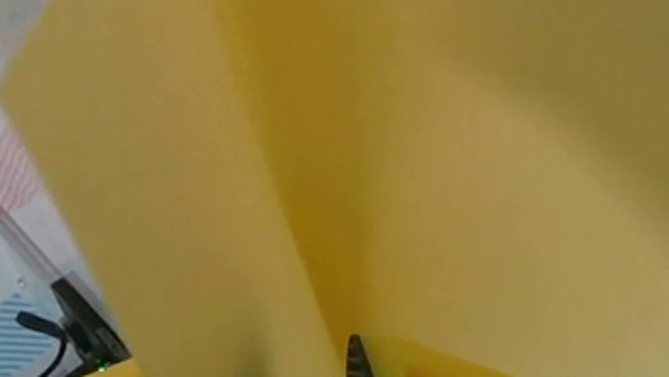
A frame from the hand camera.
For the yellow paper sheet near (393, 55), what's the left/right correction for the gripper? Right: 0.6 inches.
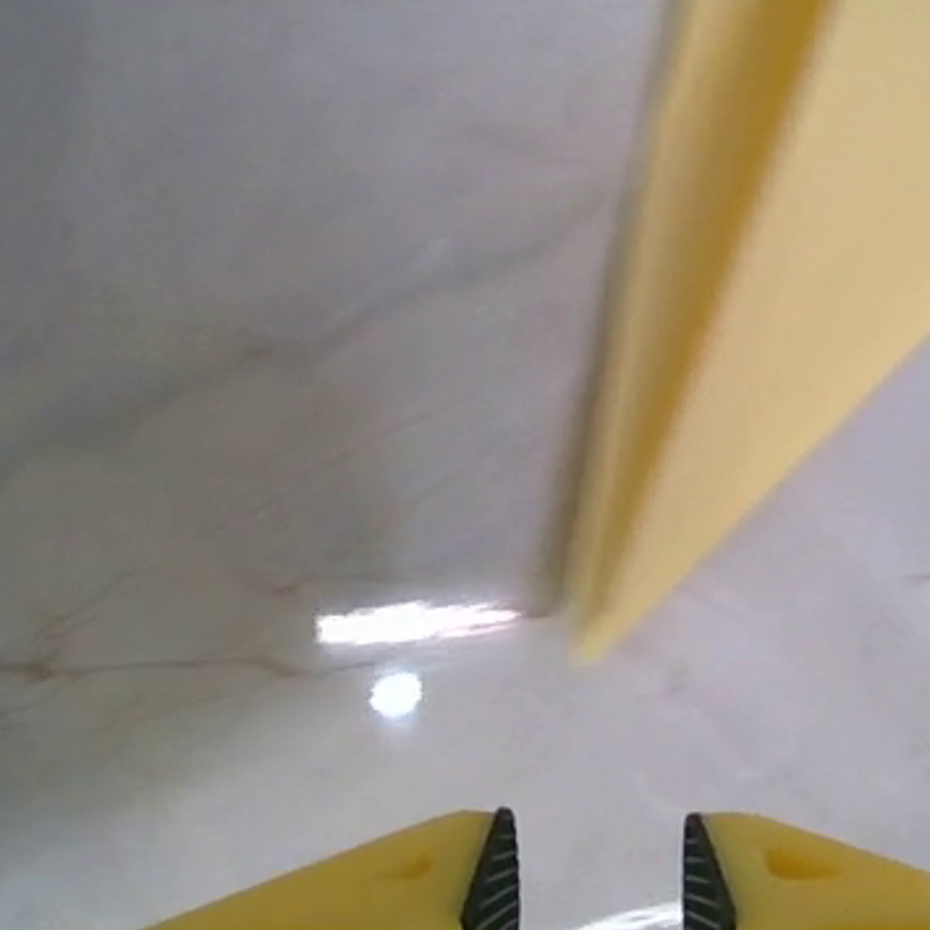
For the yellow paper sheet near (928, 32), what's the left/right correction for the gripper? Right: 1.6 inches.
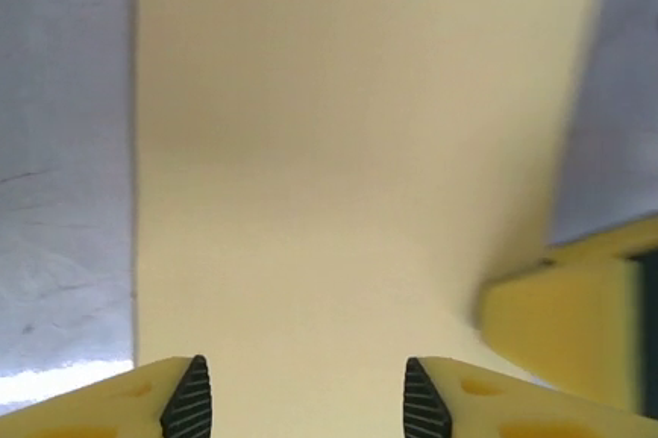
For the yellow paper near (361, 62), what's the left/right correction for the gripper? Right: 0.6 inches.
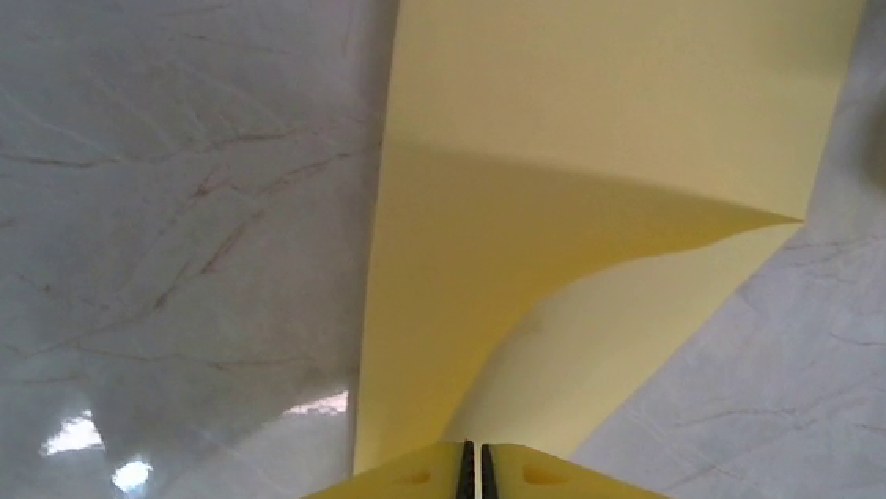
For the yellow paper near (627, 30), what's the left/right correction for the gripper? Right: 1.1 inches.
